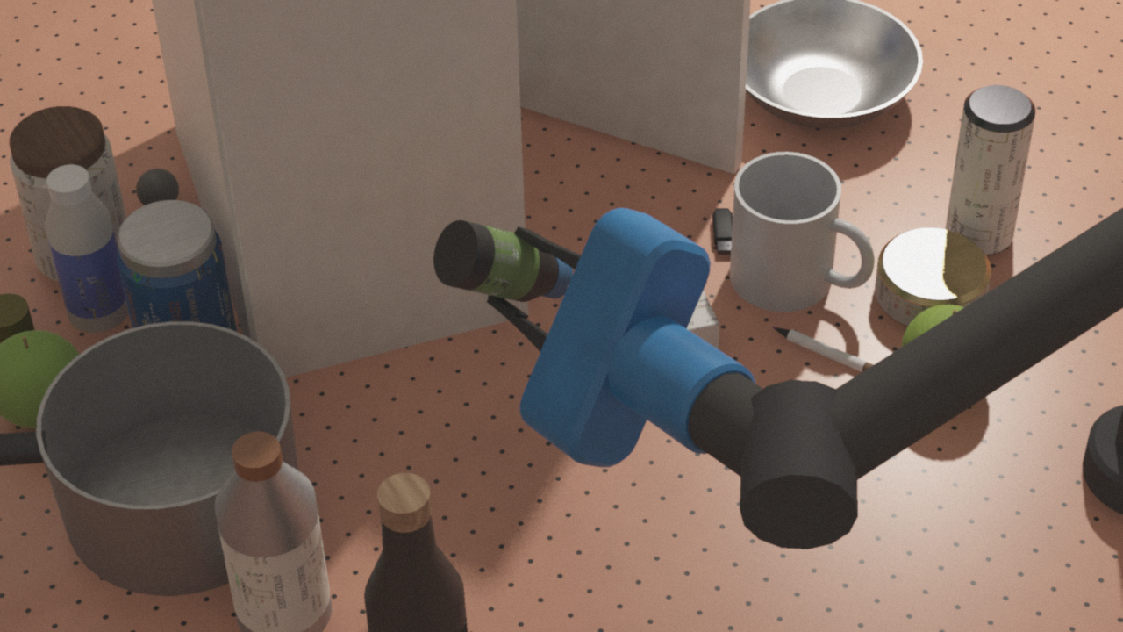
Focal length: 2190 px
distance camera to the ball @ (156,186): 6 feet.
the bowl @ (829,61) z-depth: 6 feet.
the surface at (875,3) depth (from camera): 6 feet.
